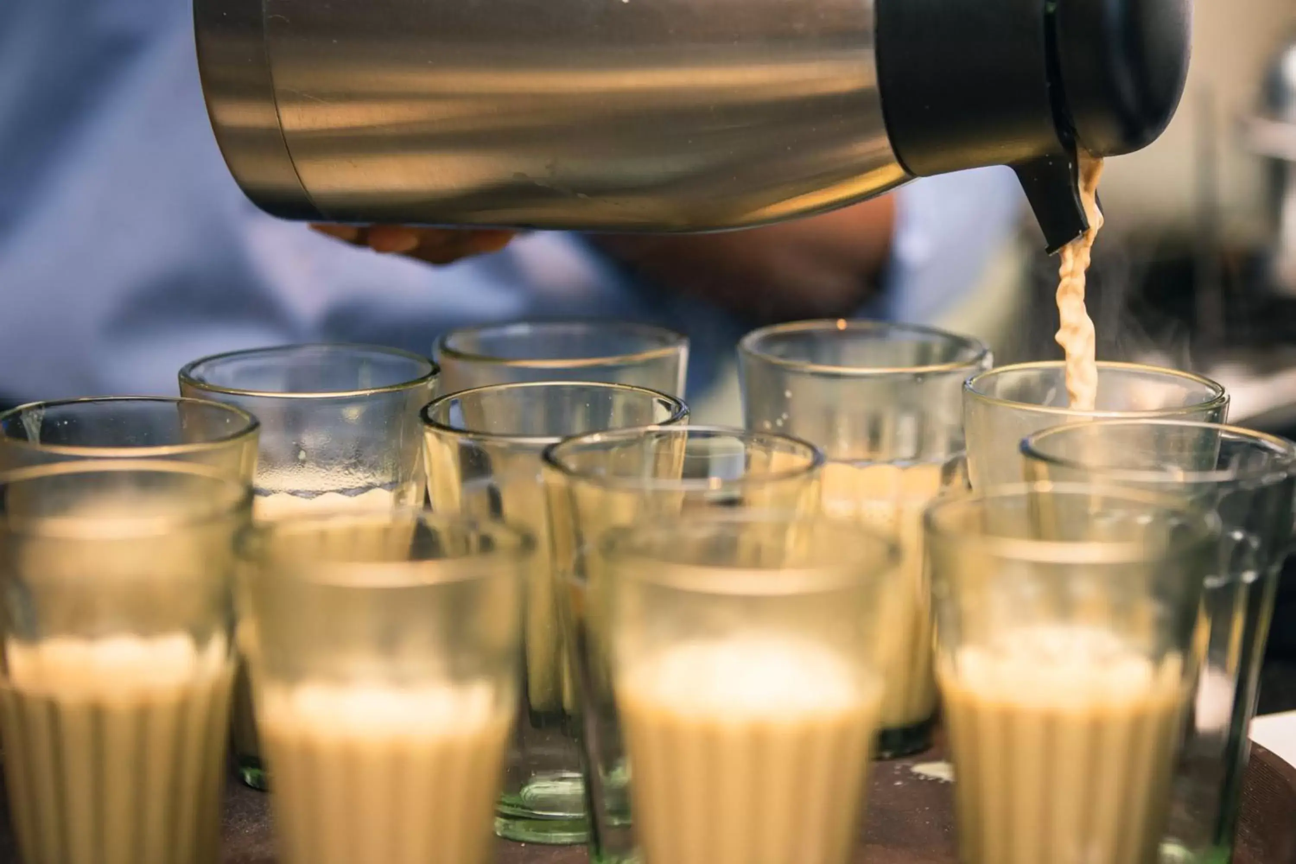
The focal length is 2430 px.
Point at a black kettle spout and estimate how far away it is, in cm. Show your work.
Location: (1055, 197)
Endpoints: (1042, 156), (1068, 243)
Size in the image = √((1068 − 1042)² + (243 − 156)²) = 91 px
Physical size ≈ 2.2 cm
Distance = focal length × physical size ÷ size in the image = 2430 × 2.2 ÷ 91 = 58.7 cm
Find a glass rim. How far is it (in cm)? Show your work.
Location: (729, 573)
Endpoints: (599, 549), (900, 560)
Size in the image = √((900 − 599)² + (560 − 549)²) = 301 px
Physical size ≈ 6.1 cm
Distance = focal length × physical size ÷ size in the image = 2430 × 6.1 ÷ 301 = 49.2 cm
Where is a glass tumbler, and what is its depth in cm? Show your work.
Location: (512, 490)
Endpoints: (524, 385), (543, 840)
Size in the image = √((543 − 524)² + (840 − 385)²) = 455 px
Physical size ≈ 11.1 cm
Distance = focal length × physical size ÷ size in the image = 2430 × 11.1 ÷ 455 = 59.3 cm
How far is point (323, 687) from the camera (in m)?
0.495
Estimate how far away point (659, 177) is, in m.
0.600
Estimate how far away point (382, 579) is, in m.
0.484
